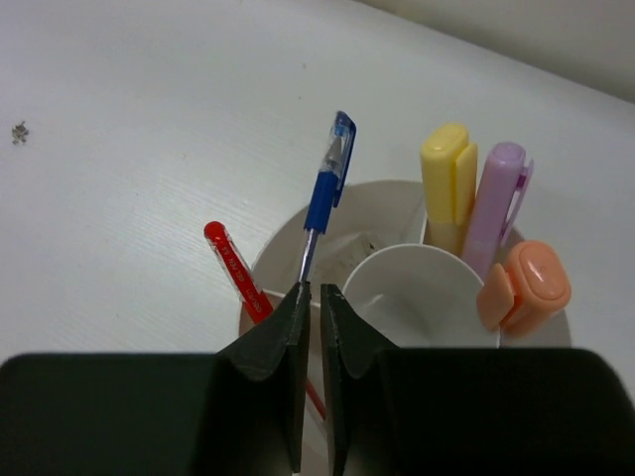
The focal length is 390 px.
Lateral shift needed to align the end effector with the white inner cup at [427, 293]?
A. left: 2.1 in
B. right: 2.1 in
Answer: B.
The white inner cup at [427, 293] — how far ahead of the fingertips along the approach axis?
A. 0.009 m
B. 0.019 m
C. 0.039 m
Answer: B.
